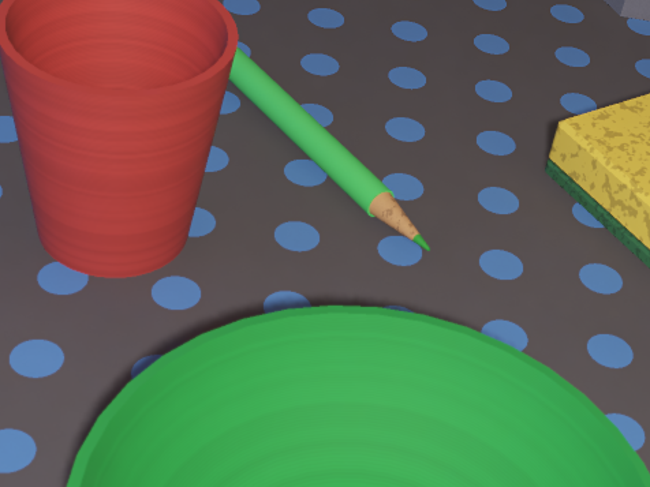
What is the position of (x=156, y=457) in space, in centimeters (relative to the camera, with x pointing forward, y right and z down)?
(35.5, -4.4, 5.6)

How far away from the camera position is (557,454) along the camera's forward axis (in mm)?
368

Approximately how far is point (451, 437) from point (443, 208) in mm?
126

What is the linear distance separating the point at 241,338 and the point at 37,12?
0.420 feet

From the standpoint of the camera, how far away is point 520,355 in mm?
375

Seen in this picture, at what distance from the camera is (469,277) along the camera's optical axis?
0.460 m

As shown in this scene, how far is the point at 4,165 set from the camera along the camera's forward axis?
18.68 inches

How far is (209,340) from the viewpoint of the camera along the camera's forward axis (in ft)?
1.198

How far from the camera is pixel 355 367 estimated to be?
384 mm

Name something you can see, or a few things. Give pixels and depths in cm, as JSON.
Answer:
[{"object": "marker", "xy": [321, 146], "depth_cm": 48.8}, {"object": "cup", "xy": [107, 142], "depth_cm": 39.2}]

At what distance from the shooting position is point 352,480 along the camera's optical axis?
38.1 cm

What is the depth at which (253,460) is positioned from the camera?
0.374 m

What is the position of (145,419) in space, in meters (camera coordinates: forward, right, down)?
(0.352, -0.047, 0.046)

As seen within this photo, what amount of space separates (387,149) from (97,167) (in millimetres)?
143
